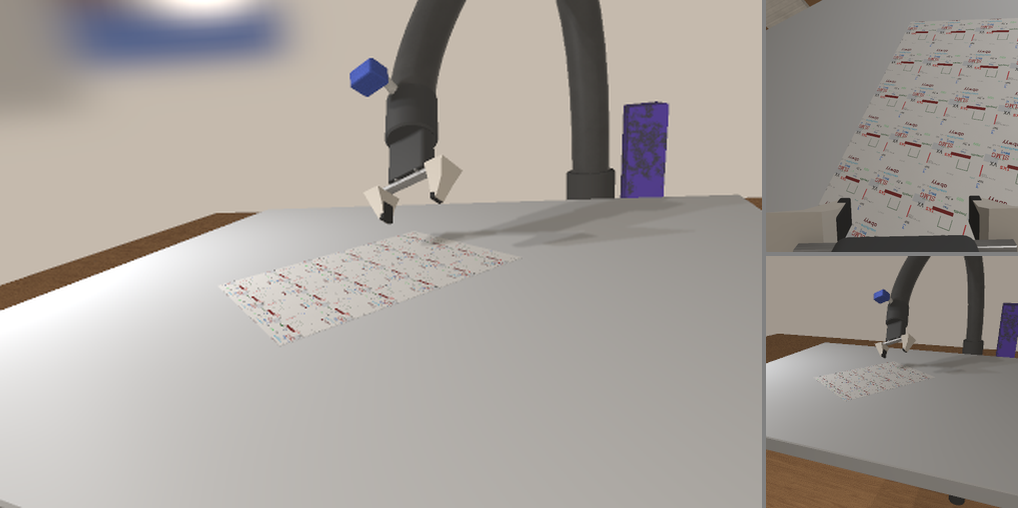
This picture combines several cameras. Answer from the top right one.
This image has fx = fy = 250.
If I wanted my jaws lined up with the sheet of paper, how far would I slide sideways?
4.9 cm right.
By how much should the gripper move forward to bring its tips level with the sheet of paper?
Roughly 8.2 cm.
